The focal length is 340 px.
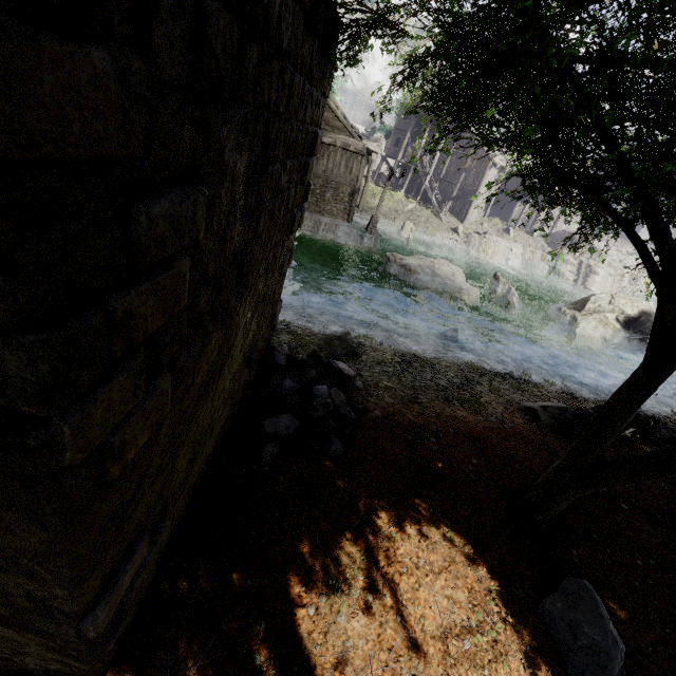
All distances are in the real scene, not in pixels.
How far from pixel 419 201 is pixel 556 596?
4026cm

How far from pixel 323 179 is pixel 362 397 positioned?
23575mm

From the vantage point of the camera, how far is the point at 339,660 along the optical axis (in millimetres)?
3801

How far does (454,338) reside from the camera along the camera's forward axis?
15781 millimetres

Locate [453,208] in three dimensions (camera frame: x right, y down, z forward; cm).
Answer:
(1287, -1440, 3762)

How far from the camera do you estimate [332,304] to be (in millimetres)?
16375

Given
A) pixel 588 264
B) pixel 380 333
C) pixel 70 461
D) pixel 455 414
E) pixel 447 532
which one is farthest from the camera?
pixel 588 264

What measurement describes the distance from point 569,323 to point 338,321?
1622cm

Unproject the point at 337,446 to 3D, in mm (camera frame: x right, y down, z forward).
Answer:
(-10, 2012, 6281)

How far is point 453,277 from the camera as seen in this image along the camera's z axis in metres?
22.2

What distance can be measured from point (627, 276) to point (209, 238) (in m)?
48.1

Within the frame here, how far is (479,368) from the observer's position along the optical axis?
1295 cm

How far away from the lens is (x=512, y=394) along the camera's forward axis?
36.6ft

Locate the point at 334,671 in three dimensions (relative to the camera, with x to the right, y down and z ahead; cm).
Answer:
(-4, 367, 372)

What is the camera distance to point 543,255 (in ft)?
121

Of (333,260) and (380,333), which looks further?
(333,260)

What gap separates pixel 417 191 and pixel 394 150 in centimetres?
536

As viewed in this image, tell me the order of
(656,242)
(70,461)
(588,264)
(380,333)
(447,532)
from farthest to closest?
(588,264)
(380,333)
(447,532)
(656,242)
(70,461)

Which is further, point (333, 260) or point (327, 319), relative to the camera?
point (333, 260)

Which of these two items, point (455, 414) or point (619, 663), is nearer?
point (619, 663)

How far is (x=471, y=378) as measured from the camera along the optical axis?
11.7 m

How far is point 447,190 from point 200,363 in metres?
40.8

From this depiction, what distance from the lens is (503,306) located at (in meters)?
23.6
